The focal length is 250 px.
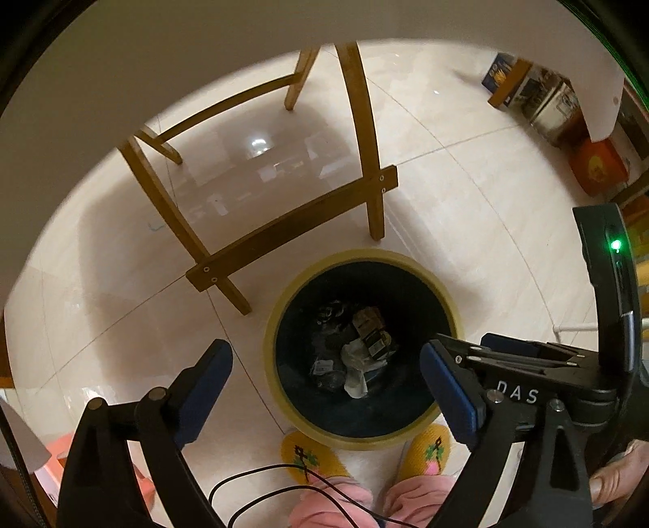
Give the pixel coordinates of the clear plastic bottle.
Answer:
[327,372]

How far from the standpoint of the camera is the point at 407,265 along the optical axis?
287 millimetres

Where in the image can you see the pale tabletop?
[162, 49]

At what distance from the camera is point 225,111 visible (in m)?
0.650

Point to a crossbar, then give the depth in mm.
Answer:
[292, 223], 396 mm

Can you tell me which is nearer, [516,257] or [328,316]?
[328,316]

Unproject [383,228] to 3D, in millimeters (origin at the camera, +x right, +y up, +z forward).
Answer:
(131, 100, 523)

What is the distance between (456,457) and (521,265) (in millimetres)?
547

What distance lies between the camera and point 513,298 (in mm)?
527

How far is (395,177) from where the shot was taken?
42.9cm

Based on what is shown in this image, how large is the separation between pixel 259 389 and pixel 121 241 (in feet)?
1.856

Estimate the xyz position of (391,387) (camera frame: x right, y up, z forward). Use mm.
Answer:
(119, -197, 395)

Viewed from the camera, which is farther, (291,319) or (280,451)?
(280,451)

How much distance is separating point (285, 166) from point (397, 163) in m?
0.299

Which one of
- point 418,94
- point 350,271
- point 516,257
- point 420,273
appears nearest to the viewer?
point 420,273

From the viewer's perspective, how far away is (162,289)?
1.704 ft

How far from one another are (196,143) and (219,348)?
2.483 feet

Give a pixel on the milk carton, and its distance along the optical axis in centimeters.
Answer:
(371, 331), 46.0 centimeters

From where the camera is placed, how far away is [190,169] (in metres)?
0.597

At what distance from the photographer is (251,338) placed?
0.505 meters

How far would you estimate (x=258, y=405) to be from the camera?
1.550 ft
